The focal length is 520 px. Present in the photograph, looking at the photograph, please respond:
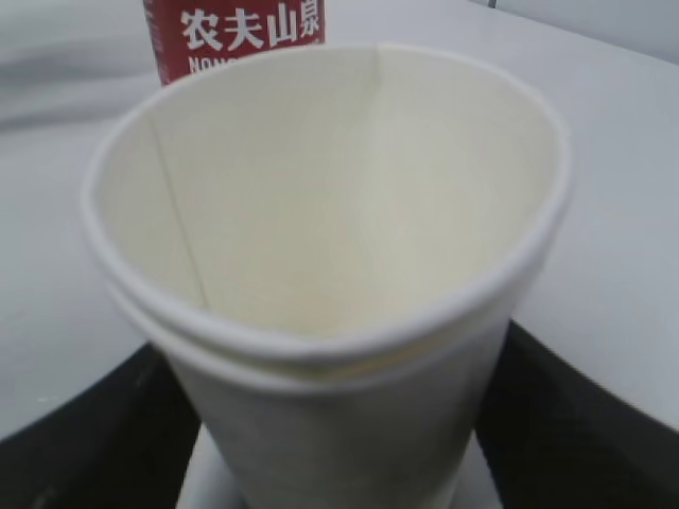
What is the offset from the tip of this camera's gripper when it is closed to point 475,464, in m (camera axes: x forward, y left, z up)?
(0.007, -0.034, -0.031)

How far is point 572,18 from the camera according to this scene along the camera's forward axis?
1.298ft

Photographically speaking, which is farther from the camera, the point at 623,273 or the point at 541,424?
the point at 623,273

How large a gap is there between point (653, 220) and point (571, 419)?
0.160m

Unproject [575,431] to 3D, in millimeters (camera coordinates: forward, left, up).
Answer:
(74, -33, -27)

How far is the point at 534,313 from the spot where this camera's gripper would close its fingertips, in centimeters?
7.7

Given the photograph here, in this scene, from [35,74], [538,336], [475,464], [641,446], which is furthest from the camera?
[35,74]

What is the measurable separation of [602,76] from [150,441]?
0.335 m

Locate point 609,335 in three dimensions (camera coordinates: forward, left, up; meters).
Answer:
(0.158, -0.081, -0.030)

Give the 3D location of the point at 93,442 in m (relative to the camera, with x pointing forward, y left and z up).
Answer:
(0.070, 0.033, -0.028)

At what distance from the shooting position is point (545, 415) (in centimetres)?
8.3

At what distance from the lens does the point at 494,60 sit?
34.7cm

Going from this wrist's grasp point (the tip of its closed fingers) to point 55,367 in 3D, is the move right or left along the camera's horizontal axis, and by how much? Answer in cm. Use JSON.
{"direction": "left", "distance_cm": 8.3}

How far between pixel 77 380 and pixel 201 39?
110 mm

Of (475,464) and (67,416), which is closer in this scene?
(67,416)

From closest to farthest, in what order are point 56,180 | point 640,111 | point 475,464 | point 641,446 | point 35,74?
point 641,446
point 475,464
point 56,180
point 640,111
point 35,74

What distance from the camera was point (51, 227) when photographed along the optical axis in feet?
0.689

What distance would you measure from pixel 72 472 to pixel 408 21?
41.3cm

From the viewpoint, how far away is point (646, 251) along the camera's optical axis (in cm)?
19.0

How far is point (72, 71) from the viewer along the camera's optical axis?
13.68 inches

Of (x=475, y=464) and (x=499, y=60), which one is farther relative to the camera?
(x=499, y=60)

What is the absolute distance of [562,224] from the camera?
0.205 meters

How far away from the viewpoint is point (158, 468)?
91 millimetres

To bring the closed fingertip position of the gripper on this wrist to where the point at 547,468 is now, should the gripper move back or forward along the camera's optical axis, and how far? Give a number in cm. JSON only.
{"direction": "back", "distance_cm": 3.9}

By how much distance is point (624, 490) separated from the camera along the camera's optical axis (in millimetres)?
61

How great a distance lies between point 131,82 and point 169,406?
11.34 inches
